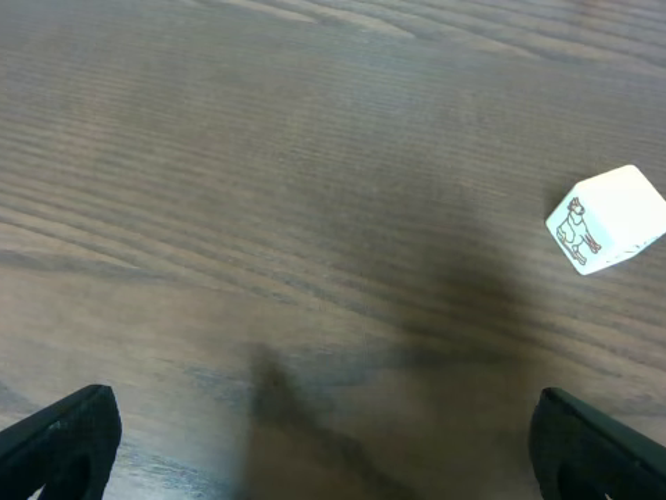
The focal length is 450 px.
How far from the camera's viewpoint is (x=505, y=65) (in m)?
0.259

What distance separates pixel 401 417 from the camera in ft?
0.556

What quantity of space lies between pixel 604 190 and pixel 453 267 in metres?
0.066

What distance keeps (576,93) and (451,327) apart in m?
0.159

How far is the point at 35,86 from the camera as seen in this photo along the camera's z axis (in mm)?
247

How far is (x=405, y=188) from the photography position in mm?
218

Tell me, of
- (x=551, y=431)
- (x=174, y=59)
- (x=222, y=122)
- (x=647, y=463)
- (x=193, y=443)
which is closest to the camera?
(x=647, y=463)

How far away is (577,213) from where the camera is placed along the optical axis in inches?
7.38

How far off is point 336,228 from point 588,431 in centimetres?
14.3

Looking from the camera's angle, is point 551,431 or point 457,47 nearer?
point 551,431

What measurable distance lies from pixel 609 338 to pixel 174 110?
0.234 meters

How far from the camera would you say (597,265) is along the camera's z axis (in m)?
0.192

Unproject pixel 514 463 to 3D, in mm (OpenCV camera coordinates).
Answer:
(65, 77, 163)

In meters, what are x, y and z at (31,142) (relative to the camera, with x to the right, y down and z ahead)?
(-0.157, -0.056, 0.228)

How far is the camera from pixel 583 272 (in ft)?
0.644

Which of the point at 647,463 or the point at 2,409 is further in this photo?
the point at 2,409

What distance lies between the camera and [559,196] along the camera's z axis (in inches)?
8.55
